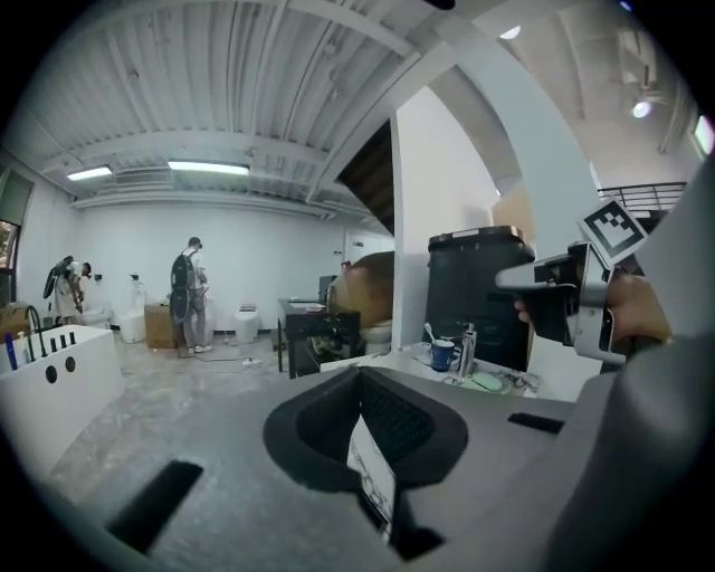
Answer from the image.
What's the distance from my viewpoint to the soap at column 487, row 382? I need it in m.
0.359 m
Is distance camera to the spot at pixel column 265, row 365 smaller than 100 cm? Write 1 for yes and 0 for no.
0
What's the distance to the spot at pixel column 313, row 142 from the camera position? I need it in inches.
73.6 in
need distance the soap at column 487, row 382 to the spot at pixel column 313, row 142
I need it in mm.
2848 mm
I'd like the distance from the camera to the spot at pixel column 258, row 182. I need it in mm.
2636 mm
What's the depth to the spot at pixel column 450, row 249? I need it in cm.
83.9 cm
